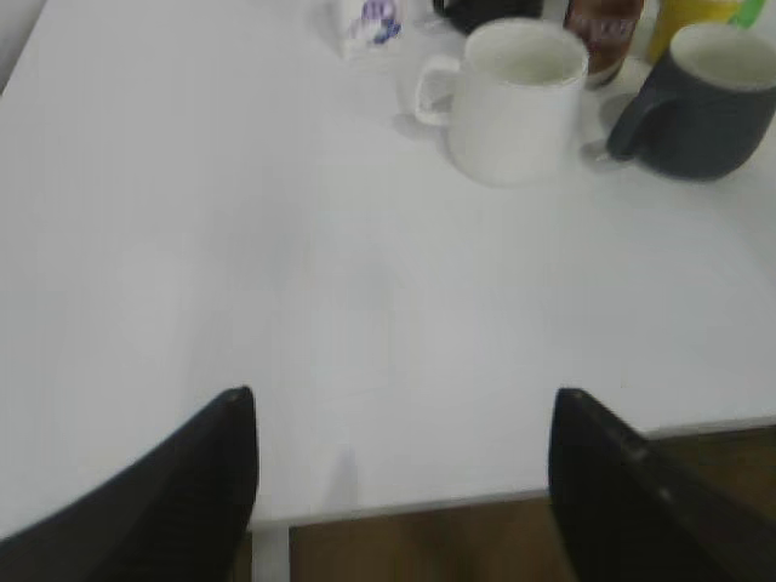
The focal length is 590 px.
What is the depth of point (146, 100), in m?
0.499
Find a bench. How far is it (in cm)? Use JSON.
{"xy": [244, 279], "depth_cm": 38.2}
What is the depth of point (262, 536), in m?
0.289
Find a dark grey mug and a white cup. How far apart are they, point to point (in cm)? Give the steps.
Dark grey mug: at (709, 102), depth ≈ 39.2 cm
White cup: at (515, 100), depth ≈ 37.9 cm
Difference in the image plane ≈ 12.8 cm
Depth difference = 39.2 − 37.9 = 1.3 cm
Total distance = √(difference in the image plane² + depth difference²) = √(12.8² + 1.3²) = 12.9 cm
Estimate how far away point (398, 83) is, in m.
0.516
